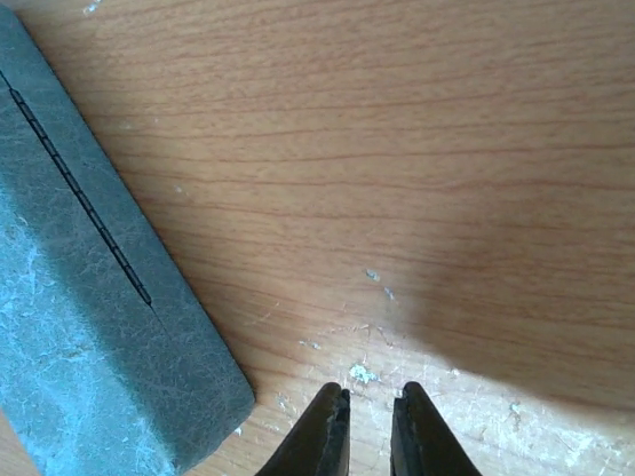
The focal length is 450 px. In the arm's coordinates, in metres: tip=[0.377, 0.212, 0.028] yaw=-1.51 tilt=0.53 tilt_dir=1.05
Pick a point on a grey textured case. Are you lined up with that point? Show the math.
Grey textured case: at (122, 386)
Spot straight below the gripper: (405, 365)
Offset right in the image ≈ -0.060 m
Offset up in the image ≈ -0.003 m
Image right, in the arm's axes = (cos(yaw), sin(yaw)) = (cos(-1.51), sin(-1.51)) = (0.061, -0.998)
Image up, in the arm's axes = (-sin(yaw), cos(yaw)) = (0.998, 0.061)
Move = offset right × image right + offset up × image up = -0.060 × (0.061, -0.998) + (-0.003) × (0.998, 0.061) = (-0.007, 0.060) m
Target = tip + move = (0.377, 0.212) + (-0.007, 0.060) = (0.370, 0.272) m
Length of the move = √((-0.007)² + 0.060²) = 0.060 m
Lined up (within 0.02 m)? 0.060 ≥ 0.02, so no
